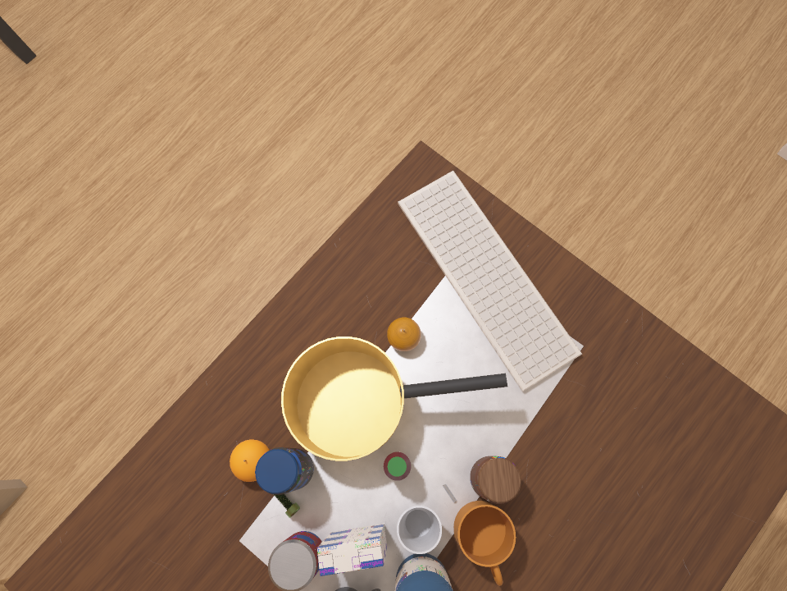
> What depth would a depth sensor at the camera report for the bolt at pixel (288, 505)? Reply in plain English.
I'd estimate 98.7 centimeters.
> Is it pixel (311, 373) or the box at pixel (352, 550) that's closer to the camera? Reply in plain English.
The closer one is the box at pixel (352, 550).
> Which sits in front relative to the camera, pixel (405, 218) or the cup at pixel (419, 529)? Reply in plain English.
Closer: the cup at pixel (419, 529)
